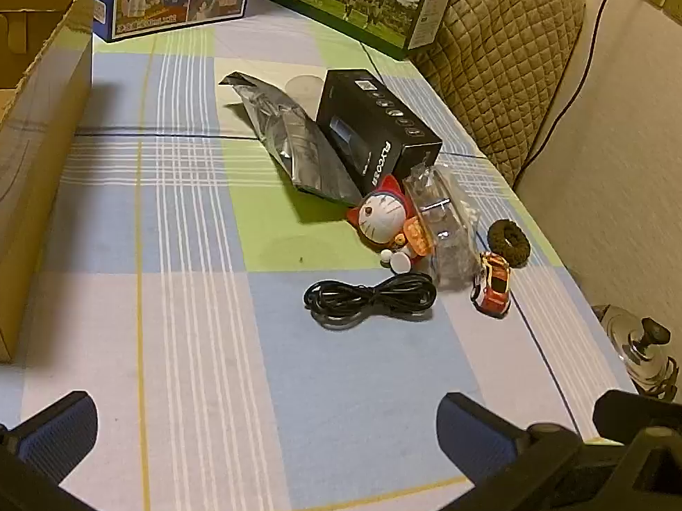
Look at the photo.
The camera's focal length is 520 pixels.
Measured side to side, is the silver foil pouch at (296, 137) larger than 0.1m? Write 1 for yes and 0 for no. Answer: 0
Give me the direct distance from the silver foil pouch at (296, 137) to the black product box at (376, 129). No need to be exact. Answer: ~0.07m
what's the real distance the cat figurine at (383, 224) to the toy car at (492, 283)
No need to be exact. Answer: Somewhere around 0.10m.
